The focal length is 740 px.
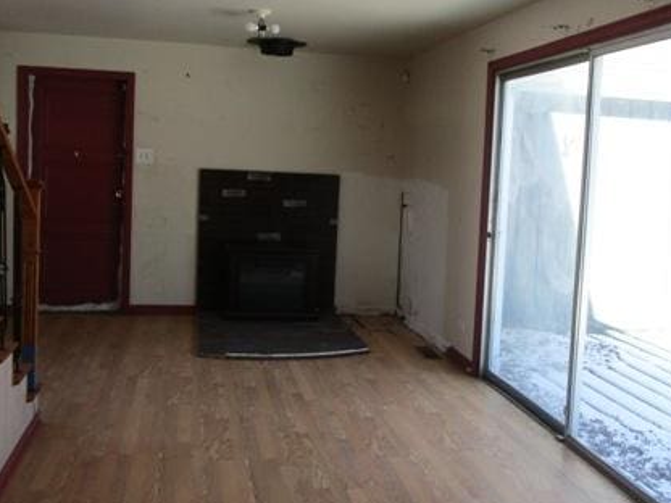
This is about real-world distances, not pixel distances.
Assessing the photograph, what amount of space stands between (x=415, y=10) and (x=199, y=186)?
107 inches

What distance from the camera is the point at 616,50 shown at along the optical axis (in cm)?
332

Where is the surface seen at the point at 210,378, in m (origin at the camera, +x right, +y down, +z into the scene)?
(-0.78, 0.79, 4.71)

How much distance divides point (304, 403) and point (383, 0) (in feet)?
7.84

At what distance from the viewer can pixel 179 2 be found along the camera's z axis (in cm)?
464

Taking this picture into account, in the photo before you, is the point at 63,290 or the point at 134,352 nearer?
the point at 134,352

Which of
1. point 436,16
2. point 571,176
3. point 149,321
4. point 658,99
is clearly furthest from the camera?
point 149,321

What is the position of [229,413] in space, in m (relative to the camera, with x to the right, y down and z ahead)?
(-0.57, 0.87, 4.07)

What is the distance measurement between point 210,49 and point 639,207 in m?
4.19

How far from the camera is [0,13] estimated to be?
17.7ft

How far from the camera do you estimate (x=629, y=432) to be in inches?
136

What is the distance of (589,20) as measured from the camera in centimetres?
351

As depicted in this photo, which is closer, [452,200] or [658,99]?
[658,99]

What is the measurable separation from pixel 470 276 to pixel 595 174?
1610mm

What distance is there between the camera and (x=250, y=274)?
6.20 metres

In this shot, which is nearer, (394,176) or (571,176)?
(571,176)

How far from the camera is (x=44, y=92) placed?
20.6 feet

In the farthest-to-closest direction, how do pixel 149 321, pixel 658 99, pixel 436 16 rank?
pixel 149 321 → pixel 436 16 → pixel 658 99

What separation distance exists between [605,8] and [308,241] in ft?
12.4

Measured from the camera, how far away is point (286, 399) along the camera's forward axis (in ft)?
14.2

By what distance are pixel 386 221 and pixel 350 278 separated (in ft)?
2.01

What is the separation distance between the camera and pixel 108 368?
16.0 ft

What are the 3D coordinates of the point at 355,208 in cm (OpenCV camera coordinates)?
(19, -39, 673)
